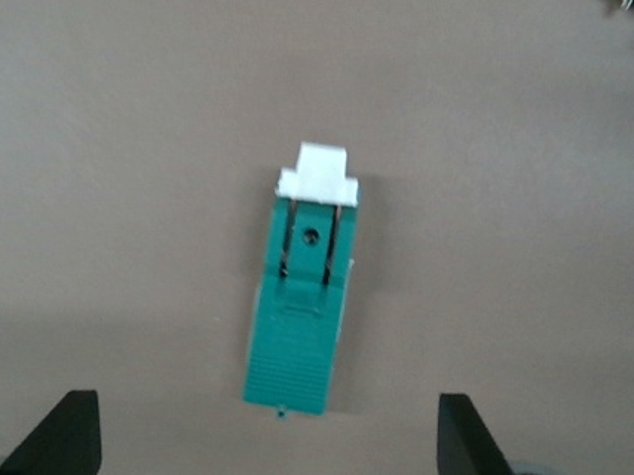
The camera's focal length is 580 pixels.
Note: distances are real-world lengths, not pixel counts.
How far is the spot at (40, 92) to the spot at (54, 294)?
118 mm
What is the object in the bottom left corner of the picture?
It is one of the dark fingers of the gripper.
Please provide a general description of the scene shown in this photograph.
A teal device with a white end piece lies near the centre of a plain, brownish-grey surface. Two dark gripper fingers extend into view along the bottom edge, and a small part of another object is visible in the top right corner.
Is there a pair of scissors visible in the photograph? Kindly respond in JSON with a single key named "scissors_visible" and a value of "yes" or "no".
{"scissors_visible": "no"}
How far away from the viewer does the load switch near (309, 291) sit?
296 mm
